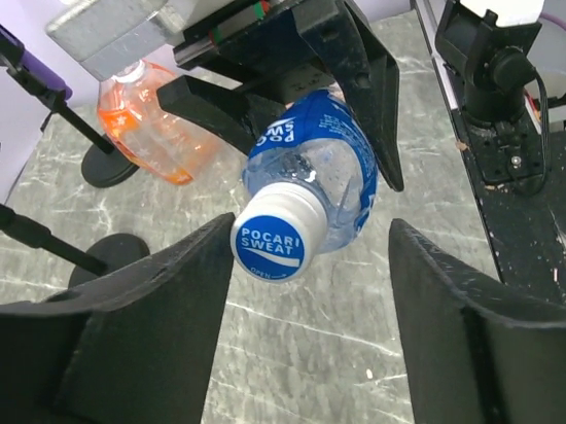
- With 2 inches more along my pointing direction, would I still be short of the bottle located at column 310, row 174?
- no
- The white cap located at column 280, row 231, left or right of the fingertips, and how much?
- It's 0.4 inches left.
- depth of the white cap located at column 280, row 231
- Close to 5.2 inches.
